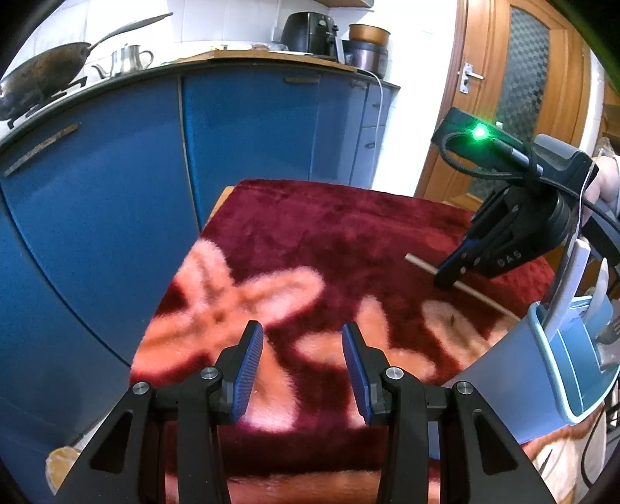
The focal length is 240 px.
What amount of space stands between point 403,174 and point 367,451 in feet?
5.04

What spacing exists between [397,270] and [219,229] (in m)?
0.18

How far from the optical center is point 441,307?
192mm

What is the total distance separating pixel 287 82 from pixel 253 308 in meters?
0.62

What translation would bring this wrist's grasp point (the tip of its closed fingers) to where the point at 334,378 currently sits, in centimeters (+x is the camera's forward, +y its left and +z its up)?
(1.4, -2.0, -3.9)

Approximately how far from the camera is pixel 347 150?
0.99 metres

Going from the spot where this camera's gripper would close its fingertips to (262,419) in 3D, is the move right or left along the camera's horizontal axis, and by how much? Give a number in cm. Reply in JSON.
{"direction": "left", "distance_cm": 2.5}

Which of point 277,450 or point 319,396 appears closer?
point 277,450

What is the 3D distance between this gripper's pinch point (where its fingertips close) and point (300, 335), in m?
0.04

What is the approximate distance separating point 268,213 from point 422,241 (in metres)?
0.18

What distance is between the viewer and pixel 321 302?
0.18m

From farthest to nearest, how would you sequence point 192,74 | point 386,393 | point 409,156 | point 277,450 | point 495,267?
1. point 409,156
2. point 192,74
3. point 495,267
4. point 277,450
5. point 386,393

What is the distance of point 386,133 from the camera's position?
125.6 centimetres

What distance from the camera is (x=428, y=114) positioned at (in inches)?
40.46

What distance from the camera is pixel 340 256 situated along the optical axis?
0.737 ft

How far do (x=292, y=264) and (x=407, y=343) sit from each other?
117 millimetres

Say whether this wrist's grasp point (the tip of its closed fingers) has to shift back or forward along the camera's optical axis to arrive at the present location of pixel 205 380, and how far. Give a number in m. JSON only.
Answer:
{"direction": "back", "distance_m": 0.060}

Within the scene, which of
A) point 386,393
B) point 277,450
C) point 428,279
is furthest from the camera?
point 428,279

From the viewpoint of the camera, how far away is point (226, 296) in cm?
17.9

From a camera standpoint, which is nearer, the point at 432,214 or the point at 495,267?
the point at 495,267

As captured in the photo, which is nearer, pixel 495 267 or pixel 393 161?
pixel 495 267

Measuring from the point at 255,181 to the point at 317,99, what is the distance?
538mm

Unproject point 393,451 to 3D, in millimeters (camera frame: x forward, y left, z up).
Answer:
(44, -23, -47)

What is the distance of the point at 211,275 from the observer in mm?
191

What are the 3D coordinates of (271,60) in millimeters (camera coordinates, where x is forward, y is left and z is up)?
(409, 79, 485)

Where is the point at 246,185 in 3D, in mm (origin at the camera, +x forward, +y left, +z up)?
(303, 79, 108)

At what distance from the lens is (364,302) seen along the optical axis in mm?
189
